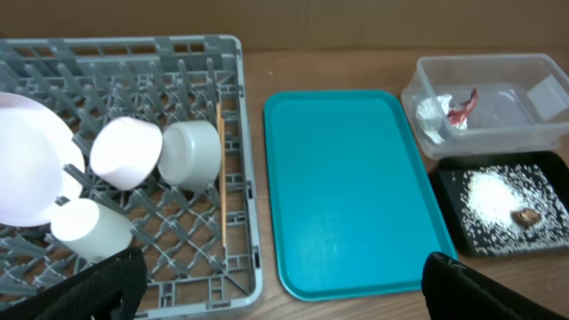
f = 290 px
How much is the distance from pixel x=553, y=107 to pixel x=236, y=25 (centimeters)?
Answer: about 71.5cm
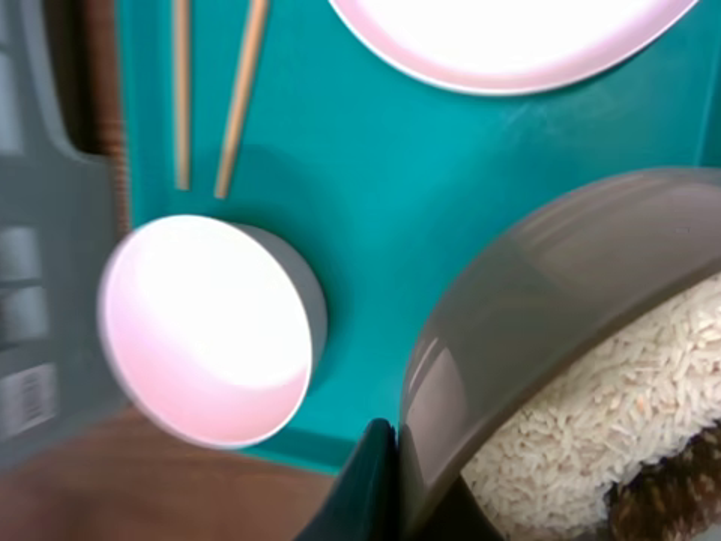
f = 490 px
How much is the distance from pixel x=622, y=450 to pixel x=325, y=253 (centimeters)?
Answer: about 19.8cm
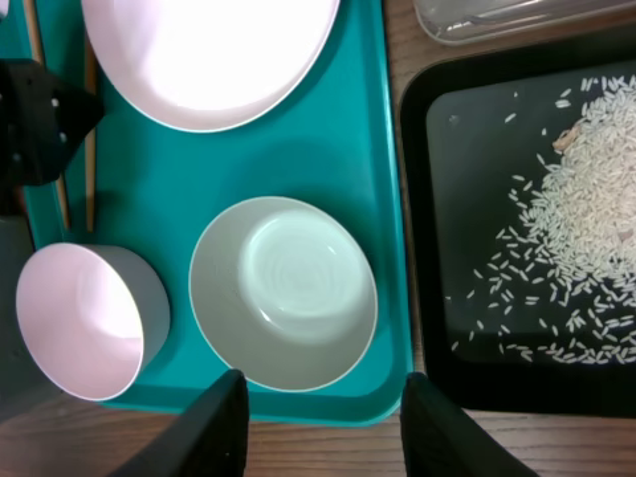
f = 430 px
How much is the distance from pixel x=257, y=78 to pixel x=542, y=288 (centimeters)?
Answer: about 21.8cm
